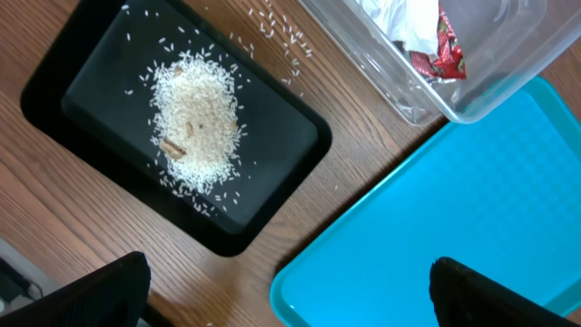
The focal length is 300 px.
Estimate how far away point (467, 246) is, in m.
0.37
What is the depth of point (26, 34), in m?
0.31
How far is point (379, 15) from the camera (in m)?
0.25
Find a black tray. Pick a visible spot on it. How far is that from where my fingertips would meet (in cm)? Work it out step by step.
Where the fingertips would meet: pixel (289, 269), depth ~ 9.5 cm
Black tray: pixel (77, 104), depth ~ 32.3 cm
Ahead = object depth - fingertip depth = 32.3 - 9.5 = 22.8 cm
Right of the fingertips ~ -23.7 cm
Down from the fingertips ~ -10.0 cm
Straight-line distance = sqrt(ahead**2 + right**2 + down**2) = sqrt(22.8**2 + (-23.7)**2 + (-10.0)**2) = 34.4 cm
